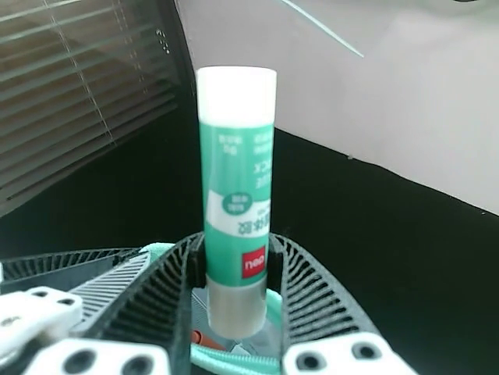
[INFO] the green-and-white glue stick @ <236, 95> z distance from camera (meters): 0.098
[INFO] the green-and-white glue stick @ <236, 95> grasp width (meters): 0.022
